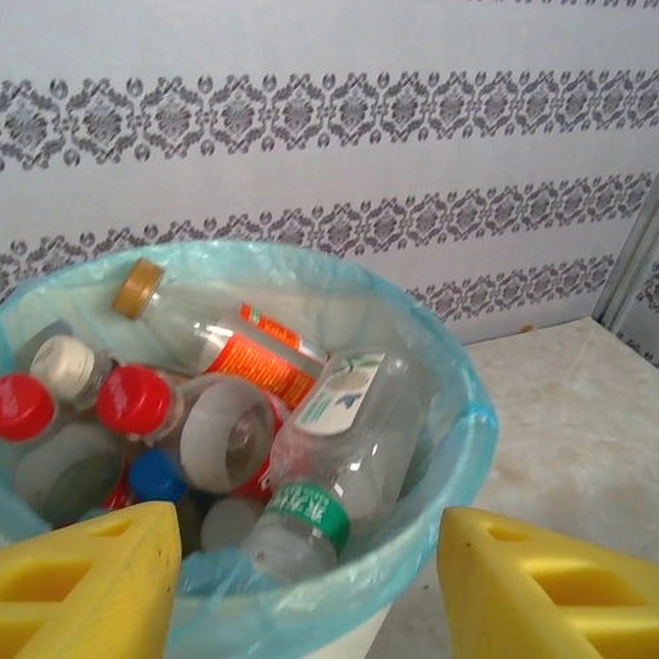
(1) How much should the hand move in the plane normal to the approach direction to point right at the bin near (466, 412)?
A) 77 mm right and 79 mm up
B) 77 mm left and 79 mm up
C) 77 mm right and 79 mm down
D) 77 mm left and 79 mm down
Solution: C
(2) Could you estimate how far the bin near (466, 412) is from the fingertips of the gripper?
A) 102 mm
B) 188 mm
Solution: B
